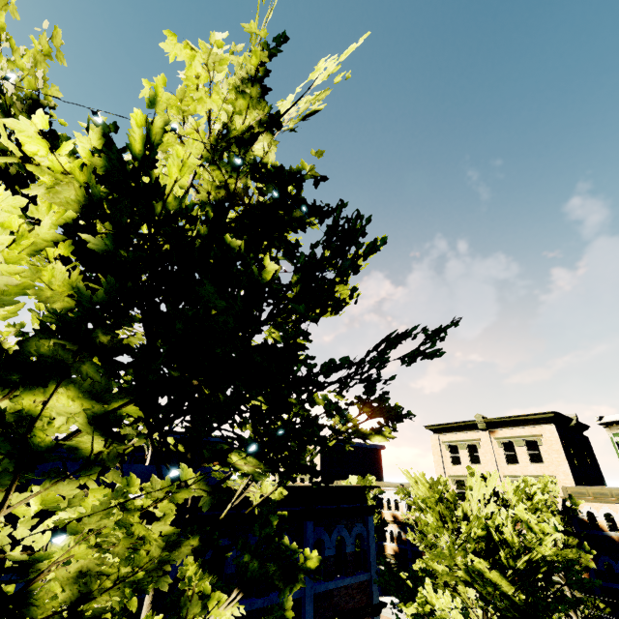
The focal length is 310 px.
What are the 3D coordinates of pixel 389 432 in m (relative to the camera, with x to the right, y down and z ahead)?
(1.70, 2.63, 6.59)

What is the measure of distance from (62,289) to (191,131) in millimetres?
2950

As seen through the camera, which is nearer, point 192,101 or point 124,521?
point 124,521

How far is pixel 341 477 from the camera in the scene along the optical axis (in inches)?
1655

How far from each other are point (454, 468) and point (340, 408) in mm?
29165

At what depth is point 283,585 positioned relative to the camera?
12.7ft

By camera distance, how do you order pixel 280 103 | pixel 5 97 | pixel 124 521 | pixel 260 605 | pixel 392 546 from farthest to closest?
pixel 392 546
pixel 260 605
pixel 280 103
pixel 5 97
pixel 124 521

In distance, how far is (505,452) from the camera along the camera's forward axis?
89.4 ft

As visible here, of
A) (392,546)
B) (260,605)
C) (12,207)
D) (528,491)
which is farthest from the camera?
(392,546)

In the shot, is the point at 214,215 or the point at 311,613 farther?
the point at 311,613

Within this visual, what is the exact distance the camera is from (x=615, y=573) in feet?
65.8

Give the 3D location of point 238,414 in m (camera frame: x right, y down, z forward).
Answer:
(-0.89, 1.32, 3.89)

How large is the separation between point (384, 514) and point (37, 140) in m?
39.7

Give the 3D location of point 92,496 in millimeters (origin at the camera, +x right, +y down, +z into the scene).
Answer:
(-1463, 1261, 2086)

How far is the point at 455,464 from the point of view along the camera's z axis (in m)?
29.9

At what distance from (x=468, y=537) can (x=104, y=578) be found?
8.92 m

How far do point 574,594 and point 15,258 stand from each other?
32.5m

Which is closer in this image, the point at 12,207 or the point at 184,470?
the point at 12,207

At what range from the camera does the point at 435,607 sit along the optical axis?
28.1ft

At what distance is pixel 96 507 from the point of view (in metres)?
2.12

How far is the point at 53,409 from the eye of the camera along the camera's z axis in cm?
186

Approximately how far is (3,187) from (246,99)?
12.3 feet

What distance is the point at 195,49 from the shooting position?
12.2ft
